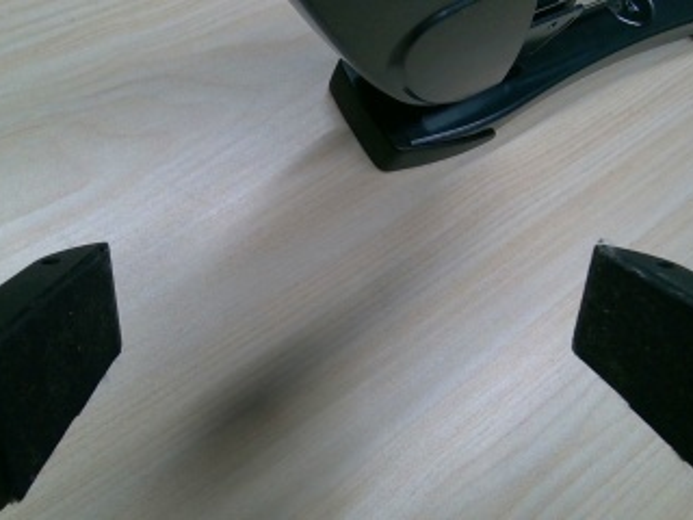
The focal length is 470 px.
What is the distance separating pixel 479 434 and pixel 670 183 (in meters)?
0.137

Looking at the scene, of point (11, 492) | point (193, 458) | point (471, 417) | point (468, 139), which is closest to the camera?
point (11, 492)

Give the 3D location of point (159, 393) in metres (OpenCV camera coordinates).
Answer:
(-0.056, 0.040, 0.136)

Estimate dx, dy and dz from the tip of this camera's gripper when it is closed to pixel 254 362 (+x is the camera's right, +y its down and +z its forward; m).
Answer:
(-0.031, 0.026, 0.032)

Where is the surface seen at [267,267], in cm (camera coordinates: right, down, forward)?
(-2.7, 0.2, 15.5)

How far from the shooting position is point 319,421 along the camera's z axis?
14.3 cm

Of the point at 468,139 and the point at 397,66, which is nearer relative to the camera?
the point at 397,66

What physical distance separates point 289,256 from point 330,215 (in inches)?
0.85

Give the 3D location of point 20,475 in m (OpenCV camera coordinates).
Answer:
(-0.043, 0.029, 0.059)

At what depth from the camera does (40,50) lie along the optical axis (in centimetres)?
16.1

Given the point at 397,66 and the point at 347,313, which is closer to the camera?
the point at 397,66

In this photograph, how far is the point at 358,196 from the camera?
17.1 centimetres

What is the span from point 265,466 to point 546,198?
14.2 centimetres

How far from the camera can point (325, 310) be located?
0.155 metres

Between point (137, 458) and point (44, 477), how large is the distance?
0.97 inches

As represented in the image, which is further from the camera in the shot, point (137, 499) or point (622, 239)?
point (622, 239)

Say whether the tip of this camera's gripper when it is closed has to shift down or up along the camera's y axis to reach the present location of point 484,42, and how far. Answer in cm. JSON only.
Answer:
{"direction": "up", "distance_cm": 6.1}

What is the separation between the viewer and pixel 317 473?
13.9cm

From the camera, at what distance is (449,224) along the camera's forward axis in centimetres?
17.5

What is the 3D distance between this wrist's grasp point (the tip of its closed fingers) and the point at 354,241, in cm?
5.3

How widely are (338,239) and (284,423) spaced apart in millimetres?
63

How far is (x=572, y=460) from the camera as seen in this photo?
157 millimetres

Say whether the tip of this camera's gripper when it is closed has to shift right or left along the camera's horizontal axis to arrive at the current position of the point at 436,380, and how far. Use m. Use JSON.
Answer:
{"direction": "right", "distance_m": 0.027}

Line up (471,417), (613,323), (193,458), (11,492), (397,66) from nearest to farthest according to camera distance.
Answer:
(11,492)
(613,323)
(397,66)
(193,458)
(471,417)

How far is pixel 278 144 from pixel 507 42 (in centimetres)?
8.2

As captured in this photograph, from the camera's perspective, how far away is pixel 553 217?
0.610ft

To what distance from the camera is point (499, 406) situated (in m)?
0.157
